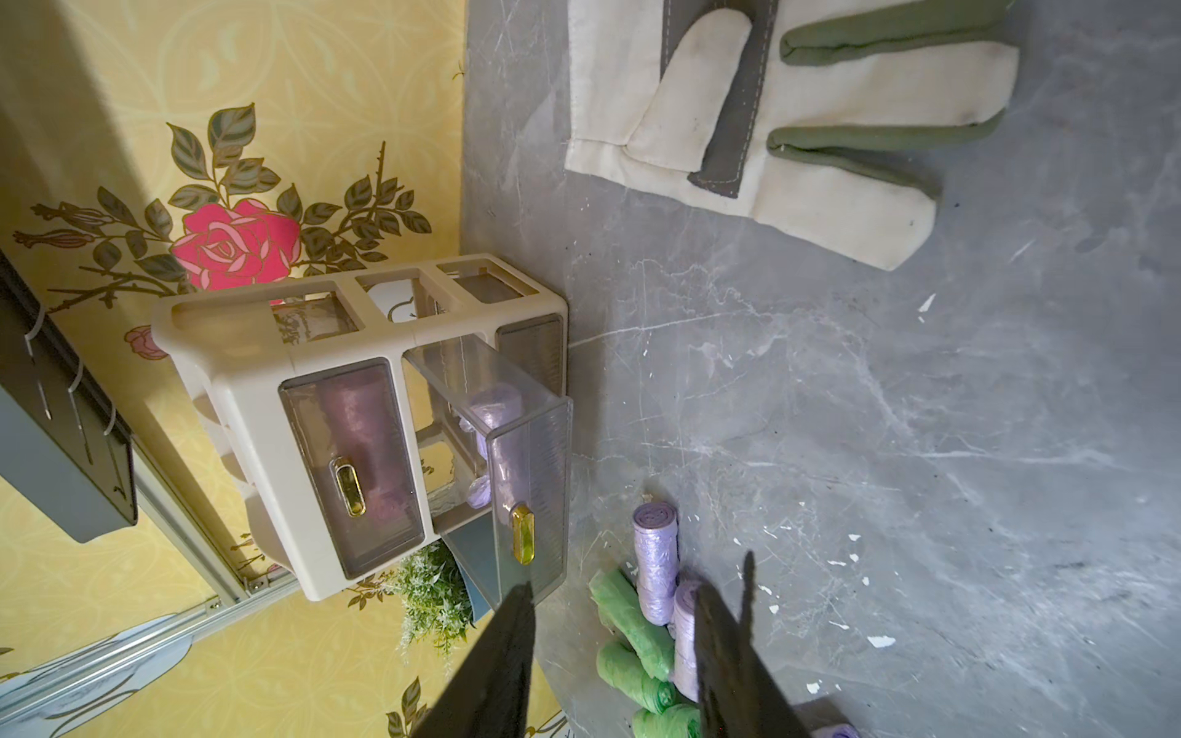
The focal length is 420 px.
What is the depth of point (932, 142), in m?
0.158
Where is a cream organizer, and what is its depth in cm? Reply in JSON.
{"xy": [366, 382], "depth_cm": 30.4}
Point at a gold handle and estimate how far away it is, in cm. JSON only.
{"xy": [342, 467], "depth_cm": 31.5}
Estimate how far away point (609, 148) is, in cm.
29.4
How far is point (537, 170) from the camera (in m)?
0.380
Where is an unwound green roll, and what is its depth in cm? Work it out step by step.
Position in the image: (620, 670)
Edges: (599, 651), (669, 707)
Size in the image = √((669 − 599)² + (707 − 651)²) = 90 px
True size ≈ 9.8 cm
Depth = focal length × true size / size in the image = 420 × 9.8 / 90 = 45.7 cm
